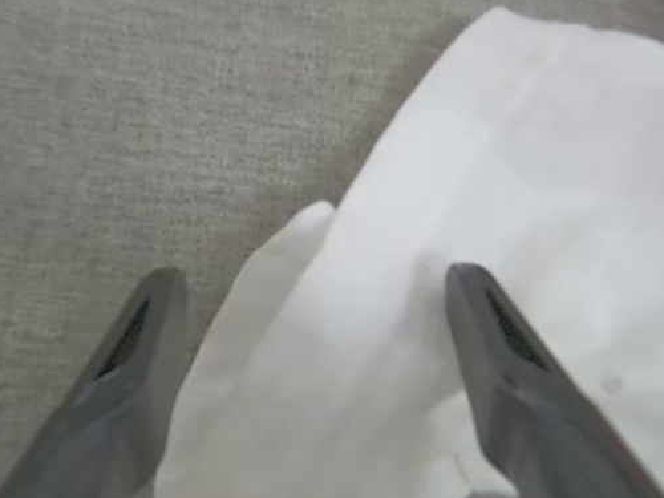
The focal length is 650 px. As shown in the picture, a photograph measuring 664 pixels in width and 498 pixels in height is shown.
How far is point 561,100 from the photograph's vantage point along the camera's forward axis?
0.394 ft

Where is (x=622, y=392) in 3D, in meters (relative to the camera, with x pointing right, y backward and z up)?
(0.047, -0.109, -0.023)

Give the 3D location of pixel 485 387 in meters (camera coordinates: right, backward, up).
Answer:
(0.019, -0.085, -0.017)

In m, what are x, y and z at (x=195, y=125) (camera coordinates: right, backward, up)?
(-0.025, -0.120, 0.023)

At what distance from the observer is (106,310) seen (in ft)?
0.373

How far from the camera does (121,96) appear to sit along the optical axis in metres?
0.118

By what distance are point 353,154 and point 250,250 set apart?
0.090 ft

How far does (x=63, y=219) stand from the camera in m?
0.113

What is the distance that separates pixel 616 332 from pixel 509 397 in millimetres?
42

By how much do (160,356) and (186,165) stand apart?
1.76 inches

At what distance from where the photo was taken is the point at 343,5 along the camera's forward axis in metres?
0.131

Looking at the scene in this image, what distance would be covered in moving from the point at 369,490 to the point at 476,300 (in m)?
0.042

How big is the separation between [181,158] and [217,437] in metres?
0.049

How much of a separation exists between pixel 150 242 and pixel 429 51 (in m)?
0.068

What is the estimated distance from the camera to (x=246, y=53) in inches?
4.91

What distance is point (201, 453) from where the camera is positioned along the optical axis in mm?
108

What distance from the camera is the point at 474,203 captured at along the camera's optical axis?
11.7 cm

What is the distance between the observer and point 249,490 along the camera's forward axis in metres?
0.111
